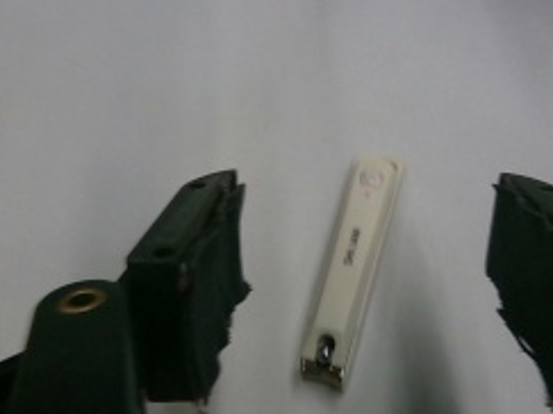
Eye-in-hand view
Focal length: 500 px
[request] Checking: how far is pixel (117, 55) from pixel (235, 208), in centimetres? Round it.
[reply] about 14 cm
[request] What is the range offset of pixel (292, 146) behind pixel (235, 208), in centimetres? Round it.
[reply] about 7 cm
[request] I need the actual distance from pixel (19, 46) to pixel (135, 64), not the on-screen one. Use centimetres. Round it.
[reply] about 6 cm
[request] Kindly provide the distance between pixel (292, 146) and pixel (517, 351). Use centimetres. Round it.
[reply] about 9 cm
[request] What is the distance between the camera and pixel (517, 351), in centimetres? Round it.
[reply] about 13 cm
